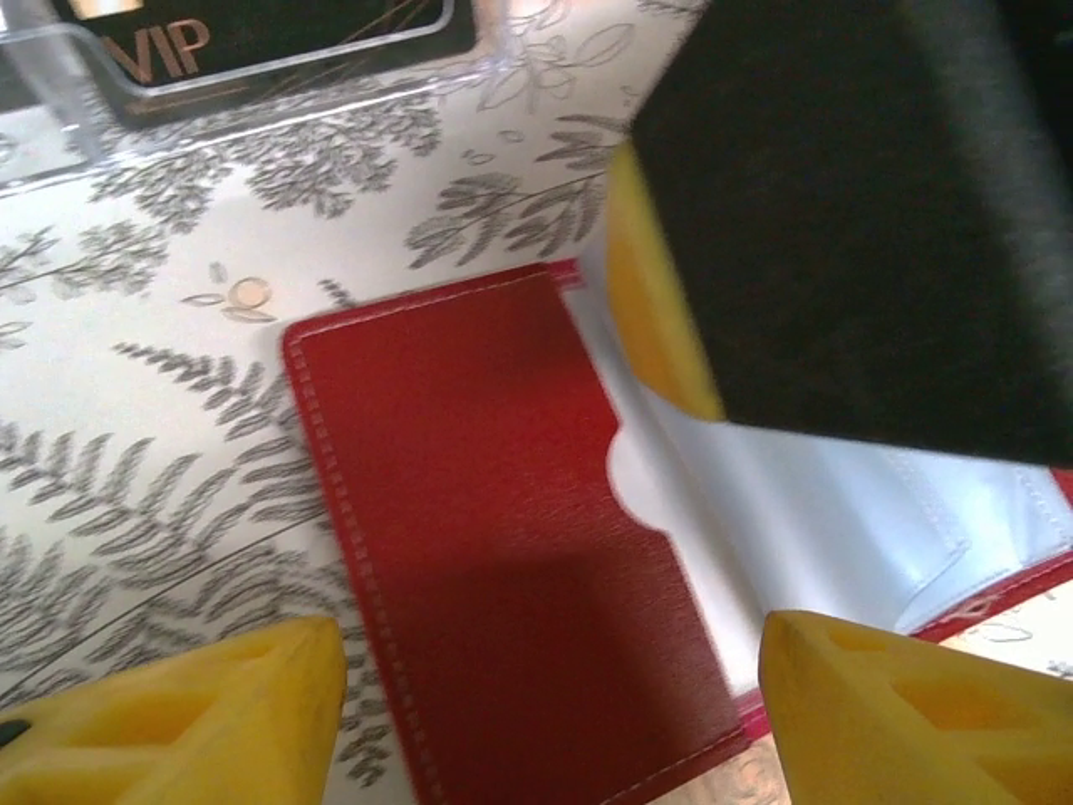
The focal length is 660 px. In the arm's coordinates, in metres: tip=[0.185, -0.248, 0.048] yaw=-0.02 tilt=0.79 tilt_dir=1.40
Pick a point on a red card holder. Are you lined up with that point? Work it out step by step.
Red card holder: at (549, 666)
Spot straight below the gripper: (530, 638)
Offset right in the image ≈ 0.004 m
Offset up in the image ≈ -0.005 m
Image right, in the arm's axes = (cos(yaw), sin(yaw)) = (cos(-0.02), sin(-0.02)) = (1.000, -0.020)
Image up, in the arm's axes = (-sin(yaw), cos(yaw)) = (0.020, 1.000)
Move = offset right × image right + offset up × image up = 0.004 × (1.000, -0.020) + (-0.005) × (0.020, 1.000) = (0.004, -0.005) m
New position = tip + move = (0.185, -0.248) + (0.004, -0.005) = (0.189, -0.253) m
Distance to move = √(0.004² + (-0.005)²) = 0.006 m
Lined up (within 0.02 m)? 0.006 < 0.02, so yes
